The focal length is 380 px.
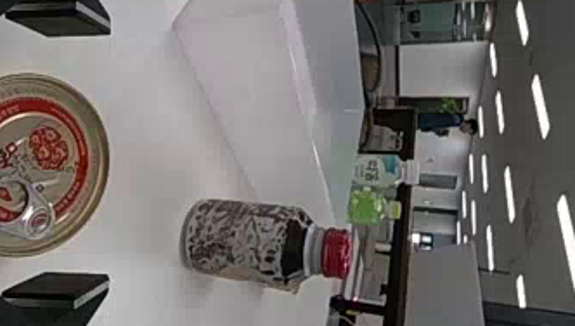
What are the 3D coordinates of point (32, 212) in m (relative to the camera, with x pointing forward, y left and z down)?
(0.156, 0.108, 0.021)

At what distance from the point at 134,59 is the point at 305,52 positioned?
0.37m

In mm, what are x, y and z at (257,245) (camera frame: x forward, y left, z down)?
(283, 23, 62)

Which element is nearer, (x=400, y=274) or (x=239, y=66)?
(x=239, y=66)

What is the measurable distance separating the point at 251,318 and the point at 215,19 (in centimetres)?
34.1

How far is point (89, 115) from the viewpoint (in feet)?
0.59

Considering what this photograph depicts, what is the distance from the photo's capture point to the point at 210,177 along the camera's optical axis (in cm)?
34.6

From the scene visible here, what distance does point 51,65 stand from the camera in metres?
0.19

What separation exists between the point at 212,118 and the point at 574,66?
208.07 inches

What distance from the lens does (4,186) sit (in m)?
0.15

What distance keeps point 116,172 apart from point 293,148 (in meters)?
0.16

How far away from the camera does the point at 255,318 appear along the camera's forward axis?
0.46m

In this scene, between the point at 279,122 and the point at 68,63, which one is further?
the point at 279,122

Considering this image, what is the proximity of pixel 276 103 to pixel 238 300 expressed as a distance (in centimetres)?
22.9

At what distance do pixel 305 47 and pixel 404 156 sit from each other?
3.842 ft

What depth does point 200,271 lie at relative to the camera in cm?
31.2

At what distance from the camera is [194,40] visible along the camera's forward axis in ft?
0.94

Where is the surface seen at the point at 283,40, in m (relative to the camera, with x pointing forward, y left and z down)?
(0.264, 0.003, -0.087)

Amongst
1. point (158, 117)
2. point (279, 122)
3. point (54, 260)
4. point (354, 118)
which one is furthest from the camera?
point (354, 118)

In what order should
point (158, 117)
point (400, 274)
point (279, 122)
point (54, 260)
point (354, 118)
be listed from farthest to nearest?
point (400, 274) → point (354, 118) → point (279, 122) → point (158, 117) → point (54, 260)

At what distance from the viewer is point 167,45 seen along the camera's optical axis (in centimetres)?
27.9

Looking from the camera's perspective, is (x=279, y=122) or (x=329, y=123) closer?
(x=279, y=122)

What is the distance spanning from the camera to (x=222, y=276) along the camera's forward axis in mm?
308
